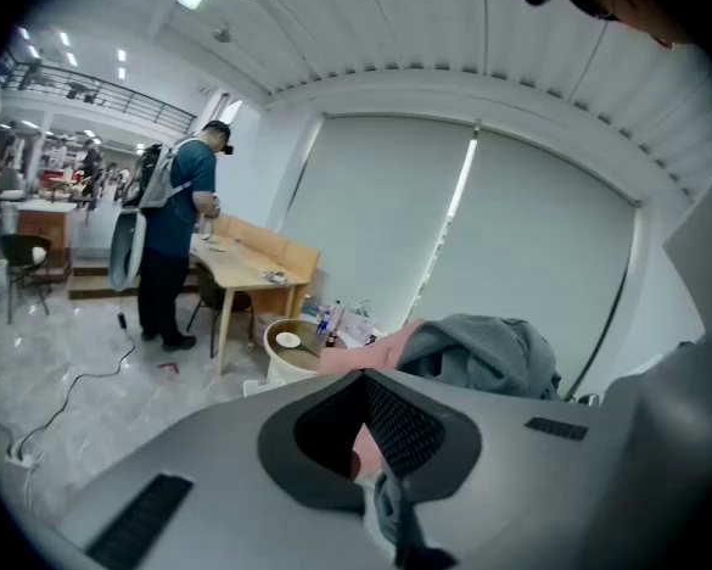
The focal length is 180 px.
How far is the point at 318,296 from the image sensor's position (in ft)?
5.589

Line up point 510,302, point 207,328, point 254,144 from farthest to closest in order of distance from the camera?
point 254,144, point 207,328, point 510,302

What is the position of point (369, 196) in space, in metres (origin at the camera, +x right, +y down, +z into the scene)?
(0.114, -0.760, 1.486)

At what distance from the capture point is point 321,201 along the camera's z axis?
1610mm

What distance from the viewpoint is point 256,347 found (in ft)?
4.527

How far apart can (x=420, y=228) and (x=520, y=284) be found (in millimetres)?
903

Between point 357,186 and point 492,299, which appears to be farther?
point 357,186

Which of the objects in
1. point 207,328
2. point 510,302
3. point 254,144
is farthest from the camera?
point 254,144

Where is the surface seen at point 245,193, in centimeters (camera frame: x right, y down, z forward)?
(-117.6, -97.4, 166.1)

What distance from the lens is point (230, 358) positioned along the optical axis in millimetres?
1196

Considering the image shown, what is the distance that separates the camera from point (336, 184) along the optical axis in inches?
61.19

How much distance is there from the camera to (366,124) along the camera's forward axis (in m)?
1.405

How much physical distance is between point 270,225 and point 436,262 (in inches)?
62.32

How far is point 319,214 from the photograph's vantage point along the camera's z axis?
163.2cm

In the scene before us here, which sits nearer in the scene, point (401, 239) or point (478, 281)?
point (478, 281)

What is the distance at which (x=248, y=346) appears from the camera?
53.17 inches

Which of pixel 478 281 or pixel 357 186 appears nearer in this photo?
pixel 478 281

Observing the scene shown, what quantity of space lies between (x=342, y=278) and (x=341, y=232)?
41.2 cm

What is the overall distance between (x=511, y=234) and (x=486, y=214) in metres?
0.250

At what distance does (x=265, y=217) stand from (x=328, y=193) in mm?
666

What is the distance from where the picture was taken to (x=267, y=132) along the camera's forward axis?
5.000 ft

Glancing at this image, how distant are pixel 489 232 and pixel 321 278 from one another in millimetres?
1451

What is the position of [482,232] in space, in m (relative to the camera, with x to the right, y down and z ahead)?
(0.945, -0.395, 1.186)
